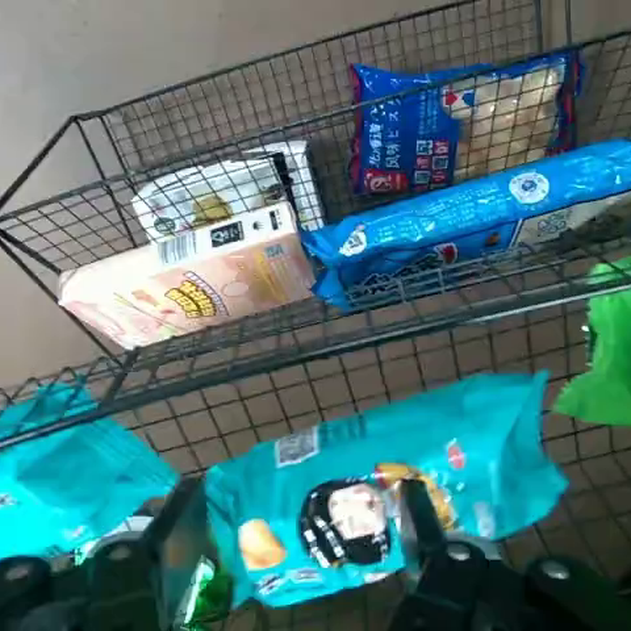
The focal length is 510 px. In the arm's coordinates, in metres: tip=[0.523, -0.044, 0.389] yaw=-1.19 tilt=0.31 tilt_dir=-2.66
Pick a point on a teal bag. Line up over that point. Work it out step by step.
Teal bag: pixel (372, 506)
Going straight down, the gripper lands at: (306, 475)
Gap right in the picture ≈ 0.021 m
Gap up in the picture ≈ -0.005 m
Picture right, in the arm's axes = (cos(yaw), sin(yaw)) = (cos(-1.19), sin(-1.19)) = (0.372, -0.928)
Picture up, in the arm's axes = (-sin(yaw), cos(yaw)) = (0.928, 0.372)
Move = gap right * picture right + gap up * picture up = 0.021 * (0.372, -0.928) + (-0.005) * (0.928, 0.372) = (0.003, -0.021) m
Target = tip + move = (0.523, -0.044) + (0.003, -0.021) = (0.526, -0.065) m
Length of the move = sqrt(0.003^2 + (-0.021)^2) = 0.021 m
Lined up before moving (within 0.02 m)? 0.021 >= 0.02, so no
